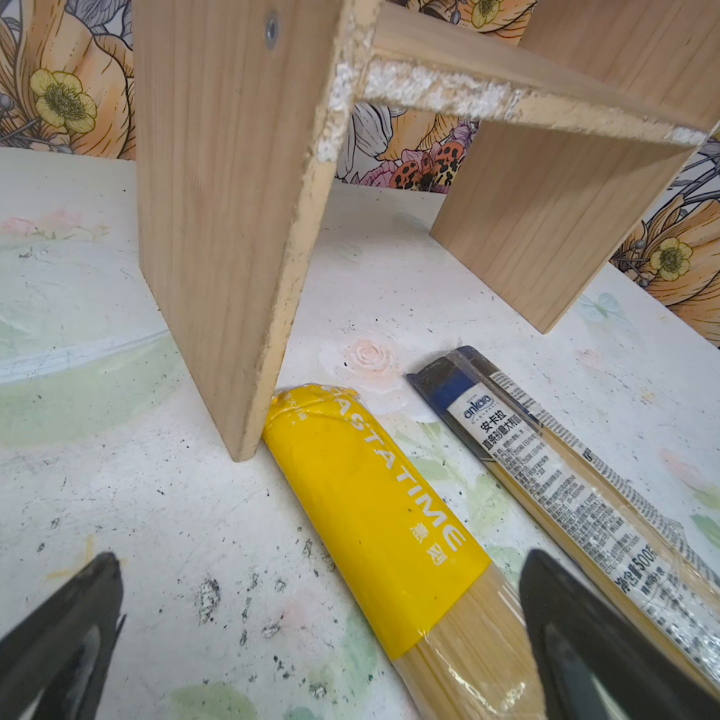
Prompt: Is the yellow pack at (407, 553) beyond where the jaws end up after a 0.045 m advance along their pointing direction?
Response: yes

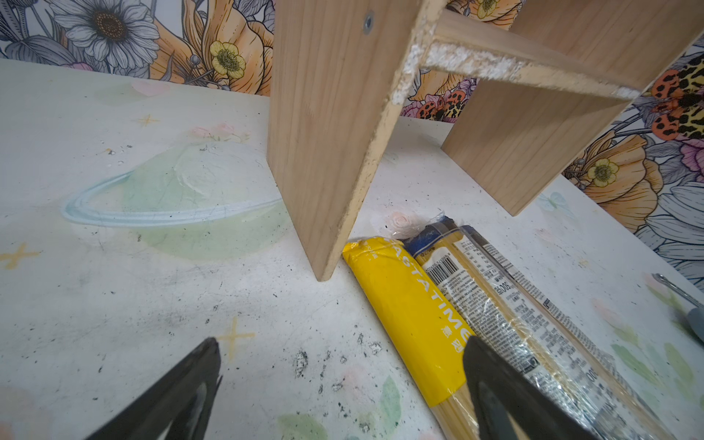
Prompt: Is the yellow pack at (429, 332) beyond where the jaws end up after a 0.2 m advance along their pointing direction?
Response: no

